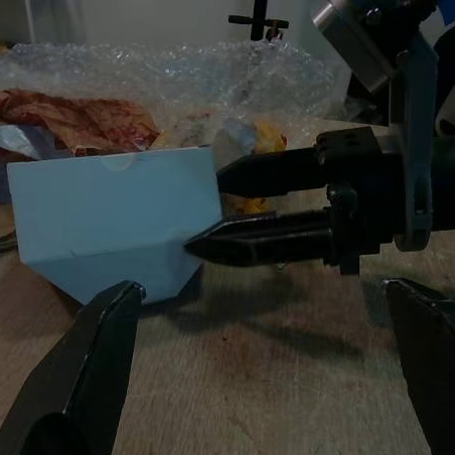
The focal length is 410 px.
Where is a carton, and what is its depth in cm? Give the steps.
Pixel: (110, 215)
Edges: (17, 239), (220, 220)
Span in the image = √((220 − 17)² + (239 − 220)²) = 204 px
Actual span ≈ 9.5 cm
Depth = focal length × actual span ÷ span in the image = 410 × 9.5 ÷ 204 = 19.1 cm
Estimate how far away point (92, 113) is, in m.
0.286
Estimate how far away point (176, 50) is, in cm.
27.9
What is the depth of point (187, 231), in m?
0.204
